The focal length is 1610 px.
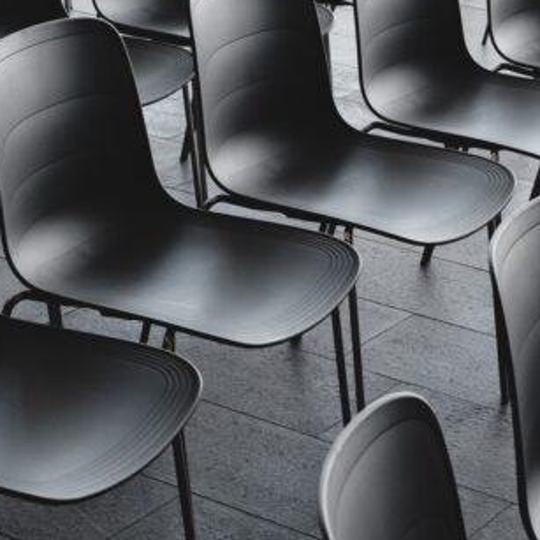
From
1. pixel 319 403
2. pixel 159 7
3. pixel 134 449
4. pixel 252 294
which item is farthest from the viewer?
pixel 159 7

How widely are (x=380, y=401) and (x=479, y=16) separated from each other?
5035 millimetres

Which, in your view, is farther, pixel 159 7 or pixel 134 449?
pixel 159 7

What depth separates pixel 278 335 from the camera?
303cm

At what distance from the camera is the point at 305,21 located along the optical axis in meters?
3.90

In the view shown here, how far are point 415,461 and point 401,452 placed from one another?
0.04 meters

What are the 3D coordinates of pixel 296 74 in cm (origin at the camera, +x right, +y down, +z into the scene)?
(6, -47, 394)

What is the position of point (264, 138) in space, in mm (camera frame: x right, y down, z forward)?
(-14, -318, 3923)

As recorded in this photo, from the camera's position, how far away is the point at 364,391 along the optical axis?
3885mm

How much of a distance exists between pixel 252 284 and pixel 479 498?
71 cm

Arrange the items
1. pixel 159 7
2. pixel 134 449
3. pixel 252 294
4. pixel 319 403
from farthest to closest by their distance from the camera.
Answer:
pixel 159 7, pixel 319 403, pixel 252 294, pixel 134 449

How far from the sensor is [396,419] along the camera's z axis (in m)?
2.00

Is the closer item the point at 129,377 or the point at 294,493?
the point at 129,377

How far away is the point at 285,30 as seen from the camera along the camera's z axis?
389 cm

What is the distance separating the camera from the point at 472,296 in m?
4.37

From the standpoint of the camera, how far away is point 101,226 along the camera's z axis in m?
3.44

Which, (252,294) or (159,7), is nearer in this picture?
(252,294)

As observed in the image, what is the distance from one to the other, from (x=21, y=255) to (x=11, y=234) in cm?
5

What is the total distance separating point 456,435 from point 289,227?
0.66 m

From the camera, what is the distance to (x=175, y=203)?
350 centimetres

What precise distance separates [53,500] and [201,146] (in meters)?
1.65

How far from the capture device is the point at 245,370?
3944 mm

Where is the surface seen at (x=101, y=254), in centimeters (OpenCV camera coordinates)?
(-35, -3, 337)
